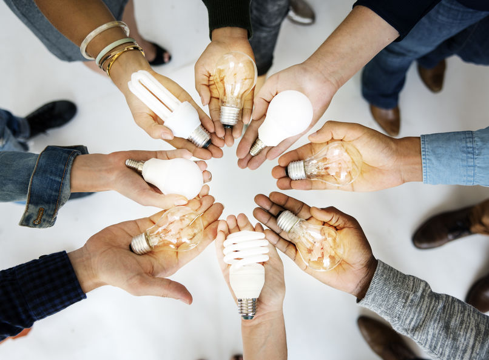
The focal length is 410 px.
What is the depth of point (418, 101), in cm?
157.5
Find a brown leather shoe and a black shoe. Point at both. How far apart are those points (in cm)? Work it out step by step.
Brown leather shoe: pixel (443, 228), depth ≈ 141.8 cm
Black shoe: pixel (50, 116), depth ≈ 146.2 cm
Difference across the image ≈ 143.3 cm
Depth difference = 146.2 - 141.8 = 4.4 cm
Straight-line distance = sqrt(difference across the image^2 + depth difference^2) = sqrt(143.3^2 + 4.4^2) = 143.4 cm
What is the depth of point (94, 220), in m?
1.420
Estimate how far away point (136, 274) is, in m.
0.920
